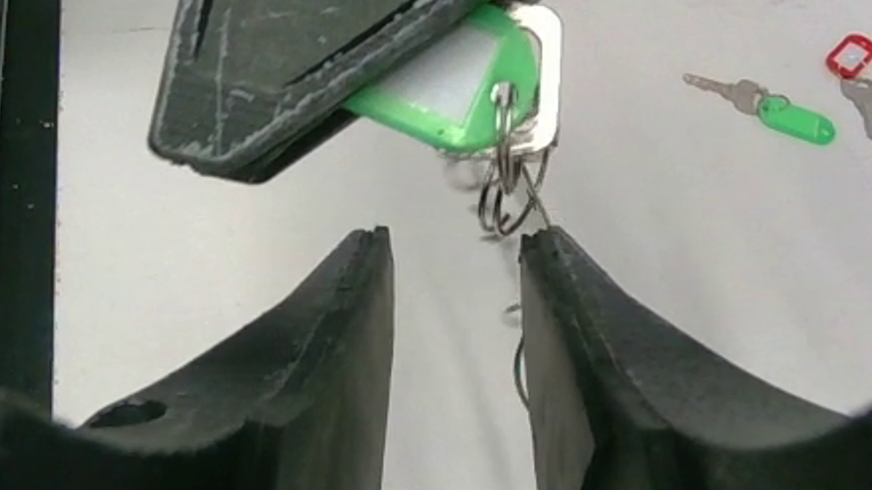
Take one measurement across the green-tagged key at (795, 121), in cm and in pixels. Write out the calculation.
Actual size ≈ 4.8 cm
Opposite edges: (759, 104), (833, 139)
Size in pixels = √((833 − 759)² + (139 − 104)²) = 82 px
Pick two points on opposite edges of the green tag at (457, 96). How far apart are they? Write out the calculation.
Actual size ≈ 2.3 cm
Opposite edges: (405, 133), (534, 43)
Size in pixels = √((534 − 405)² + (133 − 43)²) = 157 px
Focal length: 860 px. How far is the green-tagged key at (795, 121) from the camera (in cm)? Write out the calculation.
Distance = focal length × actual size / size in pixels = 860 × 4.8 / 82 = 50.3 cm
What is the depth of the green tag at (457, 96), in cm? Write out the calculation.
Distance = focal length × actual size / size in pixels = 860 × 2.3 / 157 = 12.6 cm
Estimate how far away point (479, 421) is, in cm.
38.9
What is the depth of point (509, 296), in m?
0.429
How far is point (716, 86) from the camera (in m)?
0.535
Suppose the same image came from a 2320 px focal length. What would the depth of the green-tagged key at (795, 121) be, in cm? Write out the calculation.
Distance = focal length × actual size / size in pixels = 2320 × 4.8 / 82 = 135.8 cm
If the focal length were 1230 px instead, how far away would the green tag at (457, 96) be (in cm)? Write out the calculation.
Distance = focal length × actual size / size in pixels = 1230 × 2.3 / 157 = 18.0 cm
